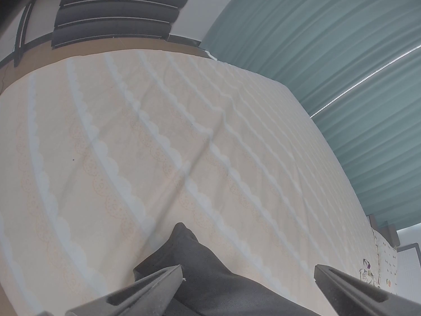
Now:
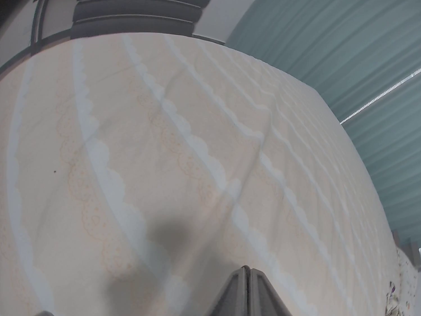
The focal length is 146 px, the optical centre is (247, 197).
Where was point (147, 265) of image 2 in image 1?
[131, 210]
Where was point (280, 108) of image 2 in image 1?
[236, 107]
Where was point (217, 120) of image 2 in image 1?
[177, 123]
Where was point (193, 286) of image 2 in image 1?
[158, 225]
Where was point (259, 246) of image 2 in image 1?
[205, 205]
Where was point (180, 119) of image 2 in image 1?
[151, 124]
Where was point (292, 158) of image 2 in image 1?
[240, 147]
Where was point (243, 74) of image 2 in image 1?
[204, 80]
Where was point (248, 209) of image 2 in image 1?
[197, 181]
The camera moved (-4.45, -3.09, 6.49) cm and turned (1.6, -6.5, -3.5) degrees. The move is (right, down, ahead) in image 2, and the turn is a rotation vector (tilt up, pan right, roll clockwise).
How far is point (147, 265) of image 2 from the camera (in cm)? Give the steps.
Match in image 1: (131, 210)
Lens distortion: too large to triangulate
Depth by eye ≈ 7.3 cm
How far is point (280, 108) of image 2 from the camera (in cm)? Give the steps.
Match in image 1: (236, 107)
Lens distortion: too large to triangulate
Depth by eye ≈ 27.0 cm
